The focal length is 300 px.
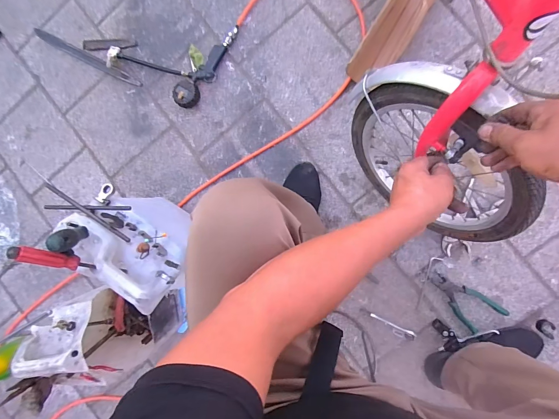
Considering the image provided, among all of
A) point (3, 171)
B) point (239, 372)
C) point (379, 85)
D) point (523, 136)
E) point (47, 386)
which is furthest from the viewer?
point (3, 171)

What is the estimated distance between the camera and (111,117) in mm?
896

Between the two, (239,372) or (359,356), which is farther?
(359,356)

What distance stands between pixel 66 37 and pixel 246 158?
65.9cm

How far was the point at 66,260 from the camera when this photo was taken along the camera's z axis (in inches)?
19.63

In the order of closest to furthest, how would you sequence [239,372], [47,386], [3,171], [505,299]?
[239,372] → [47,386] → [505,299] → [3,171]

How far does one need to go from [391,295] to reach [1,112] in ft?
4.30

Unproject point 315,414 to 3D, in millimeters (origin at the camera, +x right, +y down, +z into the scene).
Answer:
(43, 249, 370)

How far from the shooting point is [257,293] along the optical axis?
28.0 centimetres

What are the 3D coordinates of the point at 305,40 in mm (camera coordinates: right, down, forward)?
(69, -456, 819)

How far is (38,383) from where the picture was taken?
0.61 meters

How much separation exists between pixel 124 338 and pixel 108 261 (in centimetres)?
43.0

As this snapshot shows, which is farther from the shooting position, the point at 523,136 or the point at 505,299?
the point at 505,299

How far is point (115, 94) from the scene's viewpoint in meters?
0.89

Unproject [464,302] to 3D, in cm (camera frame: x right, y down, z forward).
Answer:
(48.4, 24.2, 79.6)

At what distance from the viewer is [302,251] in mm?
319

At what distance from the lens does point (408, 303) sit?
2.653 feet

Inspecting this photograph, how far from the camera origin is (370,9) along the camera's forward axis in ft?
2.57

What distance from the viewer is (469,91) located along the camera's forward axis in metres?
0.41

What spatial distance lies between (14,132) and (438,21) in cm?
127.5

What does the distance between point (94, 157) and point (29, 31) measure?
0.43m

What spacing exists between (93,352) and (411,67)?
0.95m

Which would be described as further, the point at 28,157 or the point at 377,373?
the point at 28,157
